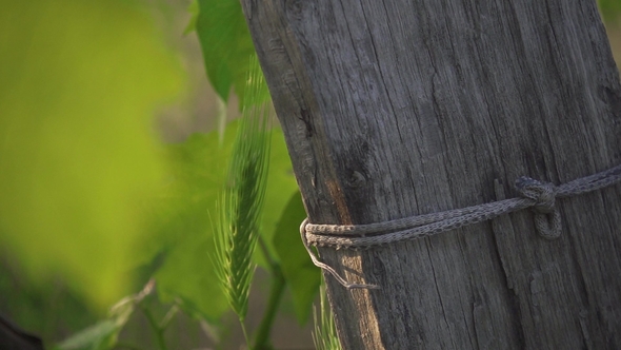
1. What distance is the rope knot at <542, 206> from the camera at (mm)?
Looks like 297 millimeters.
